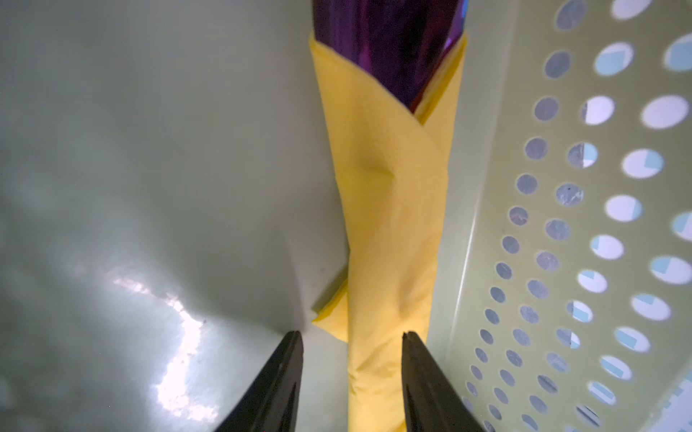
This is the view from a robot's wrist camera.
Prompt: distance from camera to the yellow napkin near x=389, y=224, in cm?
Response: About 8.0cm

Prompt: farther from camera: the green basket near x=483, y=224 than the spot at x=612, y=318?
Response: Yes

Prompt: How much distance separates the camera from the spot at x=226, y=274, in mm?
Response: About 79mm

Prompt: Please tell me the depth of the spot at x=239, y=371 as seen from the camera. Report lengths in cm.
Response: About 9.4cm

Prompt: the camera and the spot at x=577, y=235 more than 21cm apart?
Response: No

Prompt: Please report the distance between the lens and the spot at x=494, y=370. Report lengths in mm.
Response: About 136mm

